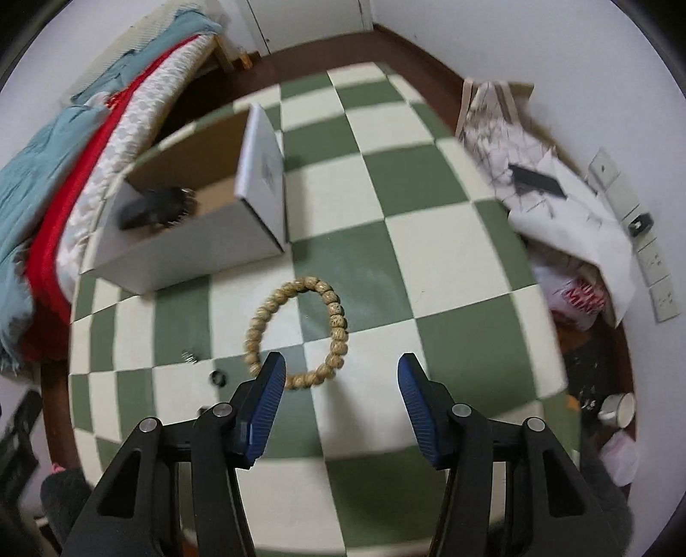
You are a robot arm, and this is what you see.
<question>I'm trying to tell which is farther from the camera, the point at x=492, y=330 or the point at x=193, y=336. Use a full sentence.</question>
<answer>As for the point at x=492, y=330 and the point at x=193, y=336, the farther away is the point at x=193, y=336.</answer>
<question>Can you estimate how far the point at x=392, y=468 is from the point at x=480, y=299 (centimeters)? Use a full sentence.</question>
<answer>Measured point to point, the point at x=480, y=299 and the point at x=392, y=468 are 12.5 centimetres apart.</answer>
<question>Which has the lower depth value, the point at x=480, y=299 or the point at x=392, y=468? Use a full sentence.</question>
<answer>For the point at x=480, y=299 versus the point at x=392, y=468, closer to the camera is the point at x=392, y=468.</answer>
<question>Give me the depth of the point at x=244, y=217. (in centimeters) Use a full sentence.</question>
<answer>In camera coordinates, the point at x=244, y=217 has a depth of 15.0 centimetres.</answer>
<question>From where the camera stands, is the point at x=390, y=397 or the point at x=141, y=294 closer? Use a full sentence.</question>
<answer>Checking the point at x=390, y=397 against the point at x=141, y=294, the one with less depth is the point at x=390, y=397.</answer>
<question>distance from the point at x=193, y=336 to the point at x=390, y=397 (centimeters)? Use a full sentence.</question>
<answer>The 3D distance between the point at x=193, y=336 and the point at x=390, y=397 comes to 15.9 centimetres.</answer>
